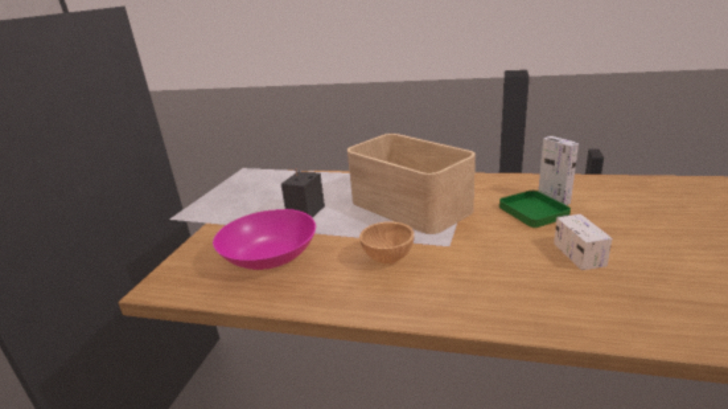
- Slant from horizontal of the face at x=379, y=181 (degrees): 90
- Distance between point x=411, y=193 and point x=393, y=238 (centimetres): 9.5
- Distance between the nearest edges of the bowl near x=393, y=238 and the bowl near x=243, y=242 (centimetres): 8.0
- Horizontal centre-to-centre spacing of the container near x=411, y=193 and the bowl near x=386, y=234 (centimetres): 20.6
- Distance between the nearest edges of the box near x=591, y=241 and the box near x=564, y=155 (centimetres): 13.1
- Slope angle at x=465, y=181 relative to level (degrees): 90
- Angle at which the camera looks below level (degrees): 26
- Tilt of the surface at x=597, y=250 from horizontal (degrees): 90
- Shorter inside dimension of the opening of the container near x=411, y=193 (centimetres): 13.2
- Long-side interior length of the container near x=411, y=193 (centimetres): 23.2
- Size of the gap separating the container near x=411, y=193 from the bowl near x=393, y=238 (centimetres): 5.8
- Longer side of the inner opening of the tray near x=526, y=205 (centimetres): 10.5
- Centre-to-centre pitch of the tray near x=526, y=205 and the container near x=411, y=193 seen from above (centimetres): 24.4
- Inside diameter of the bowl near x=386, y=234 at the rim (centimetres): 8.4
